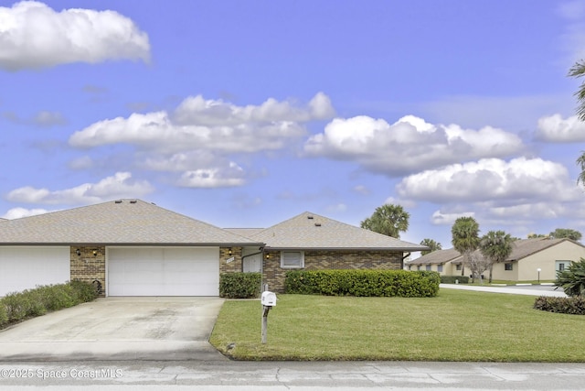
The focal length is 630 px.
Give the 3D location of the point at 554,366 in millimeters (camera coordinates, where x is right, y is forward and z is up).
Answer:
(4569, 11047, -2982)

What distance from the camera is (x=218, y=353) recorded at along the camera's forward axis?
11.9 m

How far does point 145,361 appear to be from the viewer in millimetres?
11242

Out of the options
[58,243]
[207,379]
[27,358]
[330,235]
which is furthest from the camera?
[330,235]

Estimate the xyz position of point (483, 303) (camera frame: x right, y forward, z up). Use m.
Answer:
(7.30, 24.12, -4.11)

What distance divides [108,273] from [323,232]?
1016 cm

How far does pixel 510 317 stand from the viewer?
18.7 m

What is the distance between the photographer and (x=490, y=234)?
5894 centimetres

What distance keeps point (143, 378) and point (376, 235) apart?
2120cm

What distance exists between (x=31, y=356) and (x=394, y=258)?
19.4 metres

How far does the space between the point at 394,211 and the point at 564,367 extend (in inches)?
1721

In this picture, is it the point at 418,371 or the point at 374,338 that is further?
the point at 374,338

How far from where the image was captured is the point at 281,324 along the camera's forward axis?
620 inches

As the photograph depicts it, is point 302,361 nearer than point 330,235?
Yes

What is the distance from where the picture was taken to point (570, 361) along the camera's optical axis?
11.5m

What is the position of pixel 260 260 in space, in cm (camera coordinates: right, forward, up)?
(-146, 2842, -291)

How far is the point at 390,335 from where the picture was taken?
14.0 meters

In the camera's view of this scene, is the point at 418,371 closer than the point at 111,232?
Yes

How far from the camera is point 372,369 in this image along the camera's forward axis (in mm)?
10609

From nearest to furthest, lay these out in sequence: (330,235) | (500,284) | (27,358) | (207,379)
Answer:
(207,379) < (27,358) < (330,235) < (500,284)

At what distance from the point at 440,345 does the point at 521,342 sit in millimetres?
2018

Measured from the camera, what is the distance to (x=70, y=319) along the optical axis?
17.5 m

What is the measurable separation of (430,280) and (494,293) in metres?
7.02
